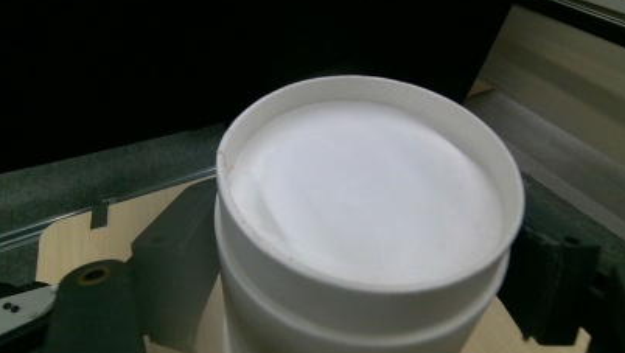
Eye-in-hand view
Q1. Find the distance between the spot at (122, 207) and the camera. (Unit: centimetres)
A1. 49

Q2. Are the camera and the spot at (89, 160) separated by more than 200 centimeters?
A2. No

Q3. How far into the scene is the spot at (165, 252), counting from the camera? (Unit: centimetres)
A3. 7

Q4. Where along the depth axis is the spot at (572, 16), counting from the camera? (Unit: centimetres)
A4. 85

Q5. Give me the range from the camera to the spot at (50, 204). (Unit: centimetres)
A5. 135

